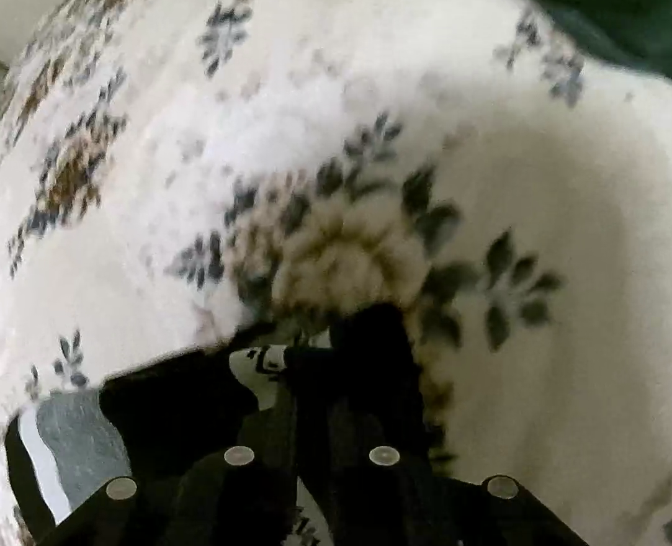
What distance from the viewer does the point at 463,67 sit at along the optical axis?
0.189 metres

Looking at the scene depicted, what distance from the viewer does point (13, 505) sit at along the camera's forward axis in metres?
0.218

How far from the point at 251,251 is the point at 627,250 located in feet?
0.612

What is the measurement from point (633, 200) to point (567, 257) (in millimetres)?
50

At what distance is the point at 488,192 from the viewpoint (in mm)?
169

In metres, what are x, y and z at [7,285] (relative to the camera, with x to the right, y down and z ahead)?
(-0.335, 0.011, 0.294)

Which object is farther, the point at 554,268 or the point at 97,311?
the point at 97,311

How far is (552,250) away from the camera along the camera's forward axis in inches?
6.00

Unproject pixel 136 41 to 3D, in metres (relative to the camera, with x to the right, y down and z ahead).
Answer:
(-0.205, -0.248, 0.319)

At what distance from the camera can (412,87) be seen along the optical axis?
0.196 m

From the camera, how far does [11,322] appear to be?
275 millimetres

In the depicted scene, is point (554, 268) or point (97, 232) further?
point (97, 232)

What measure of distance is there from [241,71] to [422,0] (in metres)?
0.136

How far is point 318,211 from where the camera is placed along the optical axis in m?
0.194

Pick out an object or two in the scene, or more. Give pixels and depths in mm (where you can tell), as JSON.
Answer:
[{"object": "black garment", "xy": [165, 388]}, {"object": "flowery white blanket", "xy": [289, 121], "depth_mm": 217}]

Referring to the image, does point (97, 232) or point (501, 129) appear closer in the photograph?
point (501, 129)

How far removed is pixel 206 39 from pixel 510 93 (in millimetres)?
245

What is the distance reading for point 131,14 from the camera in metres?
0.349
